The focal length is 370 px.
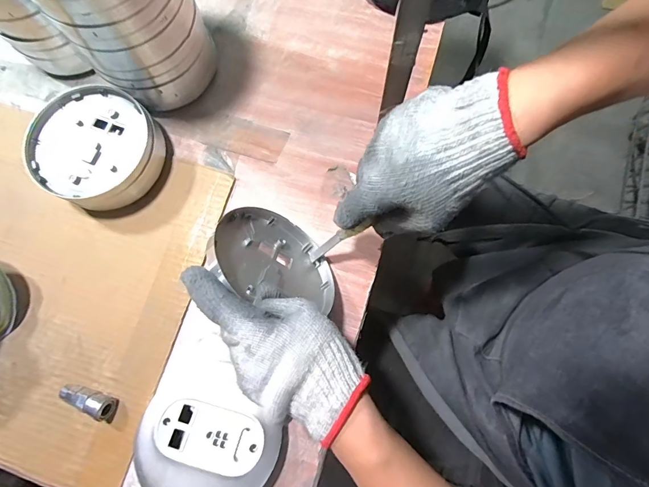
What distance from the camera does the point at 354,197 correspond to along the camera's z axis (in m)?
0.300

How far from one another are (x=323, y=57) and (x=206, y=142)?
187mm

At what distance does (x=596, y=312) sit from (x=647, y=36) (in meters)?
0.196

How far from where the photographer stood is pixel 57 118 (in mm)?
422

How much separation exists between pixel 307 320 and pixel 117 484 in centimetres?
28.6

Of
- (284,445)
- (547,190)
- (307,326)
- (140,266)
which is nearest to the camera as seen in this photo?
(307,326)

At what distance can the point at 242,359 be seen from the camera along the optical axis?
27.7 cm

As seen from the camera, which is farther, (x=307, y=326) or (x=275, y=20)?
(x=275, y=20)

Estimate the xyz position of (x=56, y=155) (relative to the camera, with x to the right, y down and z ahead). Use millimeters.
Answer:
(-301, -99, 412)

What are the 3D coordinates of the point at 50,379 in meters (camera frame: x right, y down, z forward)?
(-0.297, 0.147, 0.396)

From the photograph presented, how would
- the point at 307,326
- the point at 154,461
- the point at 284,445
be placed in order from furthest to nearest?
the point at 284,445 → the point at 154,461 → the point at 307,326

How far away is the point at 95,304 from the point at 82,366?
67 mm

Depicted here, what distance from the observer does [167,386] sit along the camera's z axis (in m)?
0.379

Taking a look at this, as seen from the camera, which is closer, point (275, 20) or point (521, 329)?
point (521, 329)

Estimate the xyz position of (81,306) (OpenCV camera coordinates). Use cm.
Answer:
(-27.2, 7.1, 41.0)

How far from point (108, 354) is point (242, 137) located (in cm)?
29.2

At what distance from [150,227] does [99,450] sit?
9.47 inches

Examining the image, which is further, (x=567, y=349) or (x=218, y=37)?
(x=218, y=37)

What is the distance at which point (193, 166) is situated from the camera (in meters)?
0.443

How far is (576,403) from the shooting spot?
0.871 ft

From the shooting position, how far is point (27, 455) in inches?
14.87

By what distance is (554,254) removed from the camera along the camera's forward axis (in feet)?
1.473

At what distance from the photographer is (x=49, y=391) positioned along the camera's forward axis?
39.1 cm
